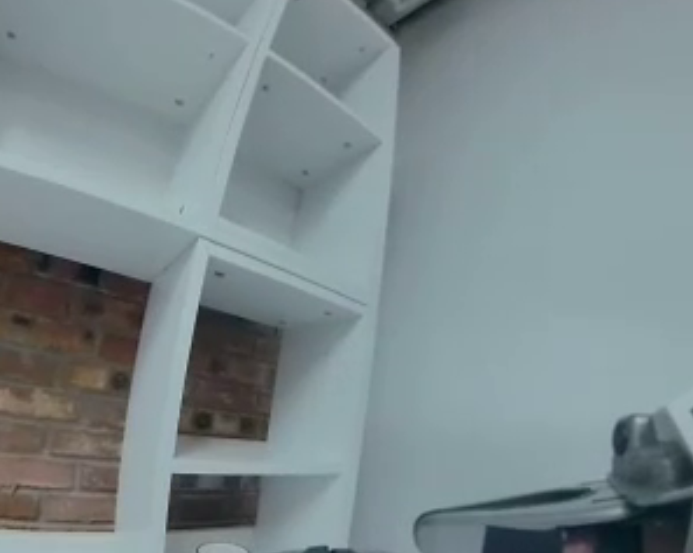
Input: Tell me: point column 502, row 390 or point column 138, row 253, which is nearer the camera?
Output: Point column 138, row 253
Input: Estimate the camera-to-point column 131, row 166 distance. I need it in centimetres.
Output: 57.8 cm
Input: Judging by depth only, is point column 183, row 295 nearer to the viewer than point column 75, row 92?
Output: Yes
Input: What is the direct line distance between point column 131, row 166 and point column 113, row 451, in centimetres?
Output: 50.9 cm
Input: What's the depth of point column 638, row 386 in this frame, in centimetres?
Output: 53.3 cm
